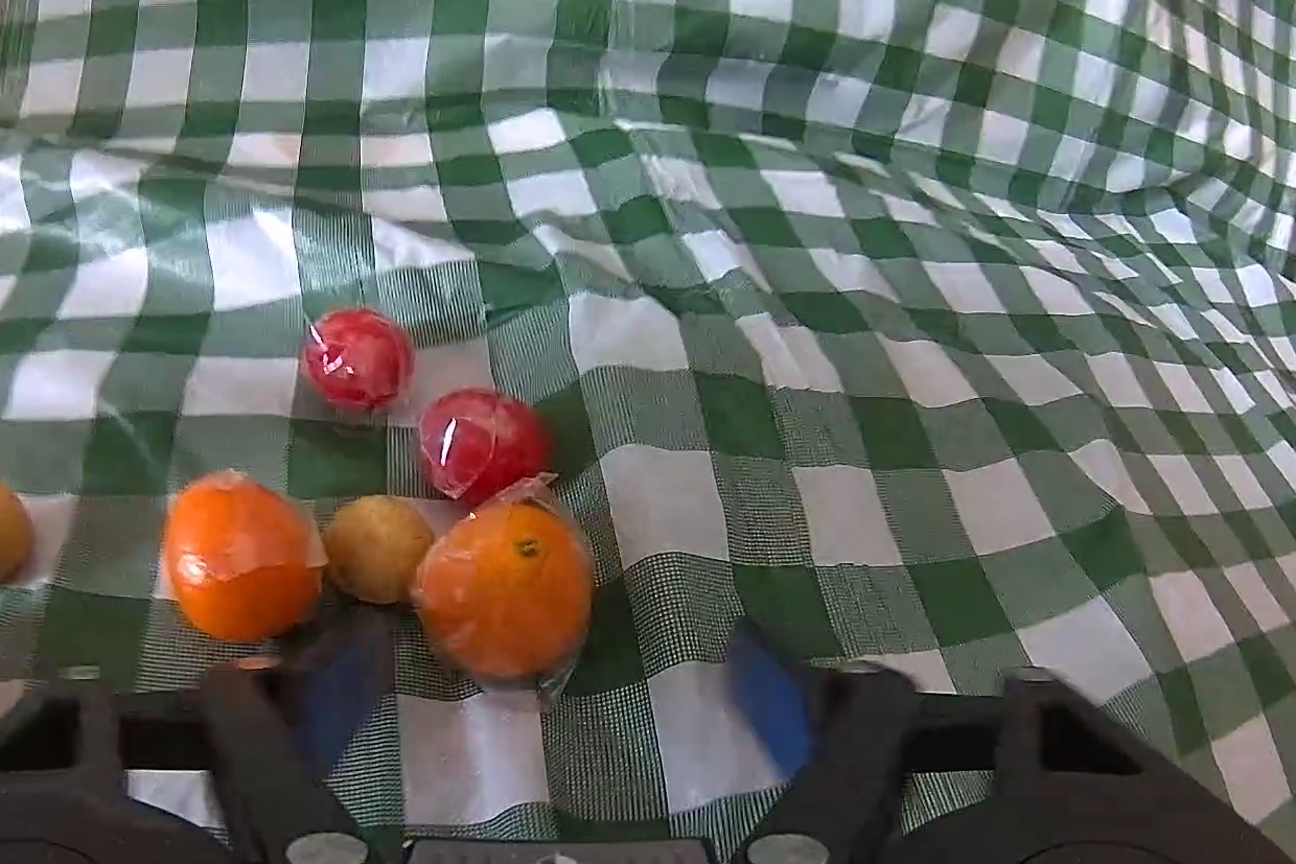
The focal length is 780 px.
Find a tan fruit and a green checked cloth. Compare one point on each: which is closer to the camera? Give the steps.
Tan fruit: at (377, 551), depth: about 17.2 cm
Green checked cloth: at (672, 55), depth: about 36.1 cm
Compare the depths: 17.2 < 36.1
Closer to the camera: tan fruit
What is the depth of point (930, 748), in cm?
7.5
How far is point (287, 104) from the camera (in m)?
0.346
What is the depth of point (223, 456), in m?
0.199
